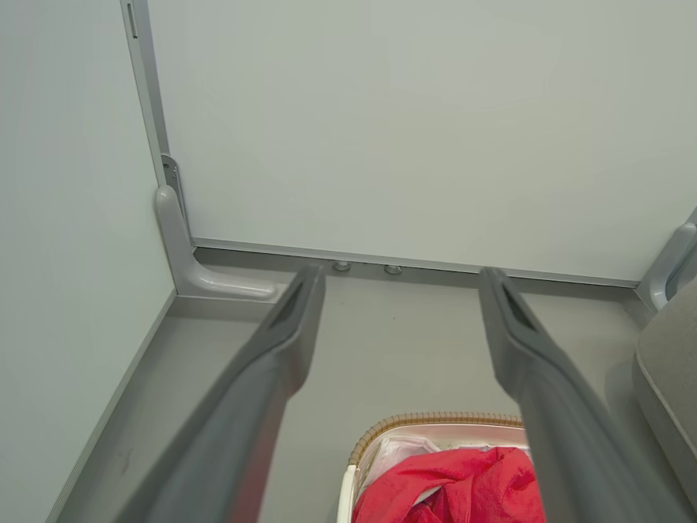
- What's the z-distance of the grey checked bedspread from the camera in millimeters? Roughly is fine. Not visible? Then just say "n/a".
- n/a
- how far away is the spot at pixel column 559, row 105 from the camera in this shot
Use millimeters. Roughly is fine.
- ~548mm
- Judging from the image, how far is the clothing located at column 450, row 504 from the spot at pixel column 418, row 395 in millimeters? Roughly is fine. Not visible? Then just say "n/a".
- ~249mm
